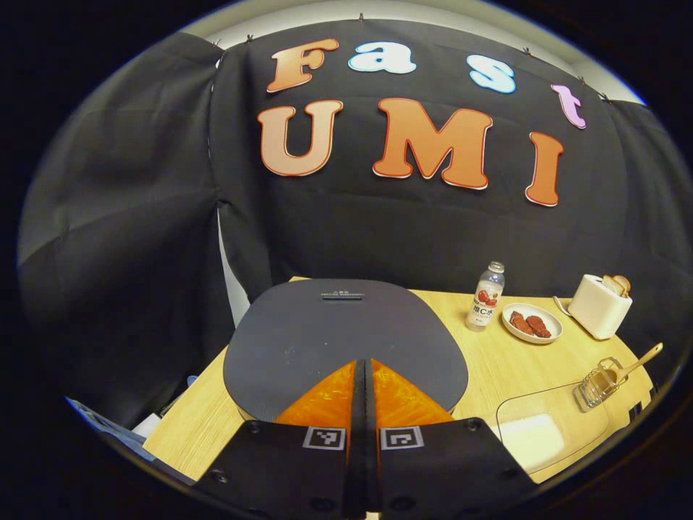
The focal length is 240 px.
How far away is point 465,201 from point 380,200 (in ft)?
0.877

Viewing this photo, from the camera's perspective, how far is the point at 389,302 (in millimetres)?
276

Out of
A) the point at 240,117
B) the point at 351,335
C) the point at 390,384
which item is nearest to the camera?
the point at 390,384

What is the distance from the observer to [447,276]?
28.62 inches

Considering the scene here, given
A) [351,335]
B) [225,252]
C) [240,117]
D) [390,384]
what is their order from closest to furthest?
1. [390,384]
2. [351,335]
3. [240,117]
4. [225,252]

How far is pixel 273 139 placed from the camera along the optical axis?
2.252ft

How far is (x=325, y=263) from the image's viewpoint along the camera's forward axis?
822 millimetres

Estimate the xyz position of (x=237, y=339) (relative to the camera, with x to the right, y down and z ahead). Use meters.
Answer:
(-0.109, 0.089, 0.199)

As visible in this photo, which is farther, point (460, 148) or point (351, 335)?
point (460, 148)

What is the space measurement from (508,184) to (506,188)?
17 millimetres

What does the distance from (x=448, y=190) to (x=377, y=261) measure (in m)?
0.349

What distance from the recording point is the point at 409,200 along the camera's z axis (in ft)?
2.172

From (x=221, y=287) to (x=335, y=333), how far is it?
2.991 ft

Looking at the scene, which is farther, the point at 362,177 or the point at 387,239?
the point at 387,239

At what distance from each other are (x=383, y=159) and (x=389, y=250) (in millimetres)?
333

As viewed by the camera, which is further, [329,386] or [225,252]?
[225,252]

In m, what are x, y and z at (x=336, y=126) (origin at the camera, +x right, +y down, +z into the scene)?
(-0.037, -0.478, 0.618)

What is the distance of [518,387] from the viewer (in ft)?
0.933

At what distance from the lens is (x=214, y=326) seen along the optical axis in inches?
35.41

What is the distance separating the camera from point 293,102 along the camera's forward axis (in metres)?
0.607

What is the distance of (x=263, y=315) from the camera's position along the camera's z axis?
24.0cm

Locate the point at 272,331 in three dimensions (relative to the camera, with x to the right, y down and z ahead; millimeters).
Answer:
(-76, 81, 216)

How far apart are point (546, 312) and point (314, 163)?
36.11 inches
